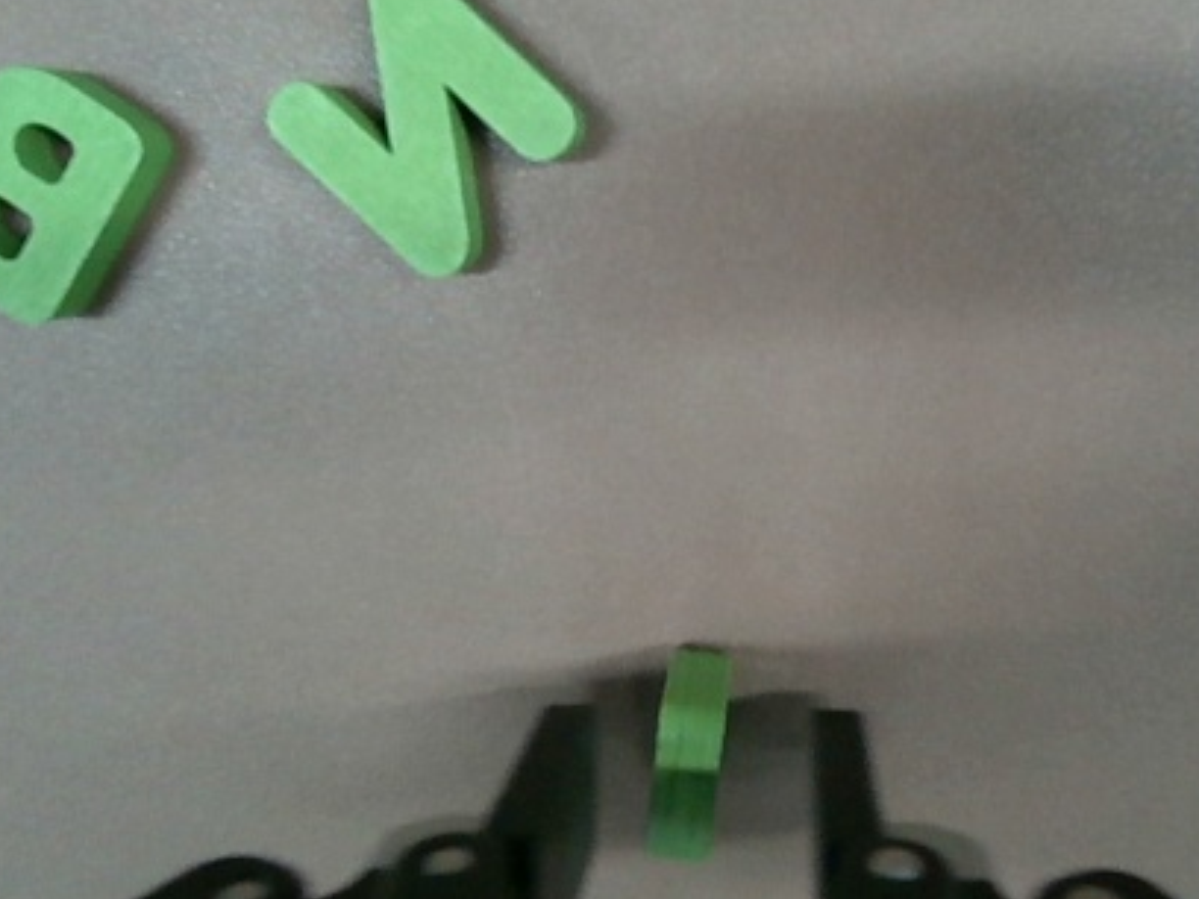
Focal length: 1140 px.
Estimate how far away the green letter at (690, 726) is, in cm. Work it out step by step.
True span ≈ 2.7 cm
Edge pixels: (678, 857), (699, 646)
Apparent span = sqrt((699 - 678)^2 + (857 - 646)^2) = 212 px
Depth = focal length * true span / apparent span = 1140 * 2.7 / 212 = 14.5 cm
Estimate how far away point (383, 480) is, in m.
0.159
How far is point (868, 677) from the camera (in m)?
0.162
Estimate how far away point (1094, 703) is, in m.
0.162
